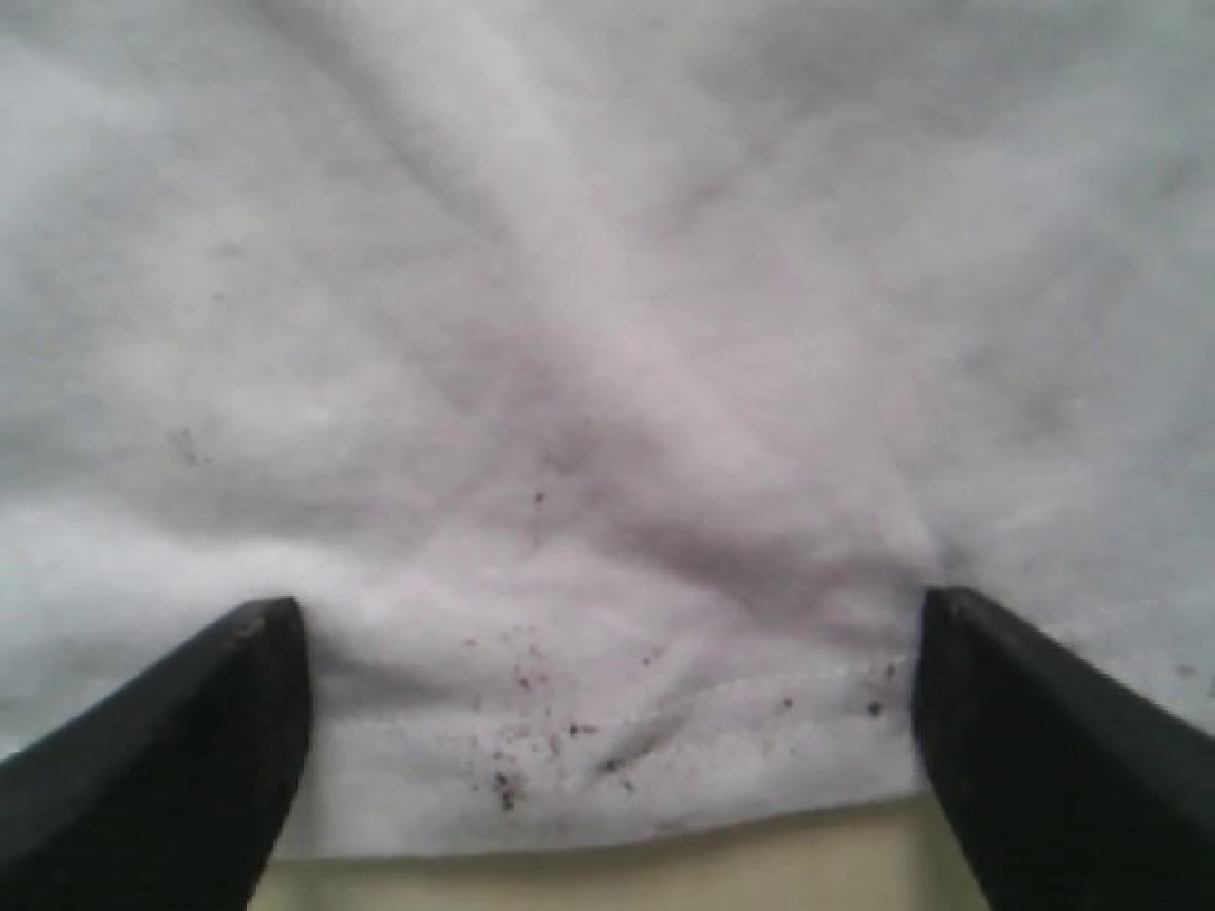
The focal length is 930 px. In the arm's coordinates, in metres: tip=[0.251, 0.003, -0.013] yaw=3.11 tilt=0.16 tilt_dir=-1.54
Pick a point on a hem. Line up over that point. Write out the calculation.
Hem: pixel (627, 762)
Spot straight below the gripper: (617, 661)
Gap right in the image ~ 0.001 m
Gap up in the image ~ -0.013 m
Image right, in the arm's axes = (cos(yaw), sin(yaw)) = (cos(3.11), sin(3.11)) = (-1.000, 0.032)
Image up, in the arm's axes = (-sin(yaw), cos(yaw)) = (-0.032, -1.000)
Move = gap right * image right + gap up * image up = 0.001 * (-1.000, 0.032) + (-0.013) * (-0.032, -1.000) = (-0.001, 0.013) m
New position = tip + move = (0.251, 0.003) + (-0.001, 0.013) = (0.250, 0.016) m
Distance to move = sqrt((-0.001)**2 + 0.013**2) = 0.013 m
Already lined up (within 0.02 m)? 0.013 < 0.02, so yes
